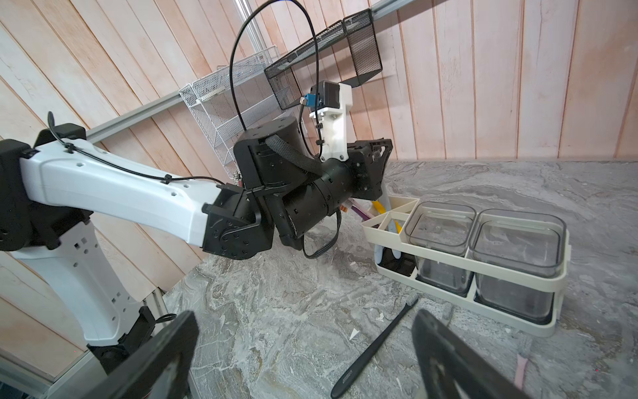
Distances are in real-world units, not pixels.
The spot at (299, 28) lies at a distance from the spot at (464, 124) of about 575 millimetres.
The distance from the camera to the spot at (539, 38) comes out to 408 millimetres.
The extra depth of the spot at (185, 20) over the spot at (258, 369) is 323 millimetres.
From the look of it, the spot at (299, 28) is 737 millimetres from the camera.
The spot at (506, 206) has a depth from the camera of 422 millimetres.
